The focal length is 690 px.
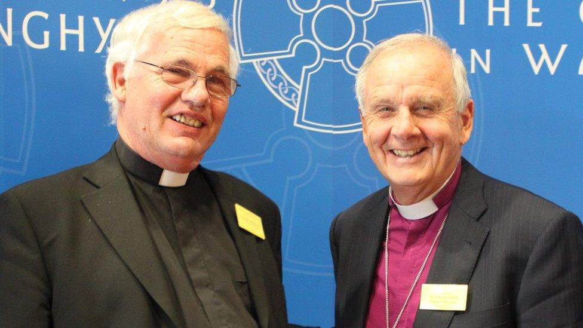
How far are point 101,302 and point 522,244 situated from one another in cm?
152

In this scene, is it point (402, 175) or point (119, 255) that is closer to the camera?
point (119, 255)

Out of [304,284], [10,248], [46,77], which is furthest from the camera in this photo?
[304,284]

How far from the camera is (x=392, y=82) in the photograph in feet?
8.95

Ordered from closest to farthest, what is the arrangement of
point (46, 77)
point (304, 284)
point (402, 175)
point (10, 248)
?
point (10, 248) → point (402, 175) → point (46, 77) → point (304, 284)

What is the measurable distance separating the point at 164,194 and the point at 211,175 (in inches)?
12.8

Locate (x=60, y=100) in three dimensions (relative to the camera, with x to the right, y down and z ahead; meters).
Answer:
(-1.11, -0.30, 3.31)

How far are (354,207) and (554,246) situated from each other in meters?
1.05

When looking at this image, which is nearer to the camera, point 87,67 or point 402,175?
point 402,175

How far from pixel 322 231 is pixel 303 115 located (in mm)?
685

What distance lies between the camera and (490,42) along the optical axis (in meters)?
3.61

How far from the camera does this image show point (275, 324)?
274cm

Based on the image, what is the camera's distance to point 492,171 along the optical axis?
3658mm

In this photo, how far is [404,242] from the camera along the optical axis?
2943 millimetres

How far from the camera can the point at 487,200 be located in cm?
276

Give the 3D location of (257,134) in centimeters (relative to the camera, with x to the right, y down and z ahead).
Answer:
(-19, -16, 385)

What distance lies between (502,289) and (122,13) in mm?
2236

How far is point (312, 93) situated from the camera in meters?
3.95

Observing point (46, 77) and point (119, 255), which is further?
point (46, 77)

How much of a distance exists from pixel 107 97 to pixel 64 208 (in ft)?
2.09

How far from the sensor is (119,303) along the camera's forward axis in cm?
229

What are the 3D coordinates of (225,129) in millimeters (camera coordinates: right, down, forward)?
(-364, -191, 3793)

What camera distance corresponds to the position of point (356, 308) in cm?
295
